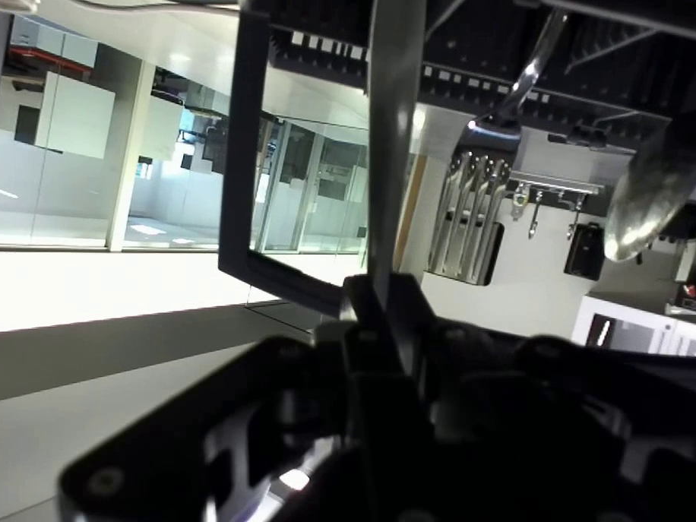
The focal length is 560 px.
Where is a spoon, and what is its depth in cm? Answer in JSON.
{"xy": [658, 183], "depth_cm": 18.7}
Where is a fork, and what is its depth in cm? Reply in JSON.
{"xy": [495, 135], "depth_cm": 21.5}
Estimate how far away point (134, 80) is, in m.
5.141
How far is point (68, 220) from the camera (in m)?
4.899
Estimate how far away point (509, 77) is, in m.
0.198
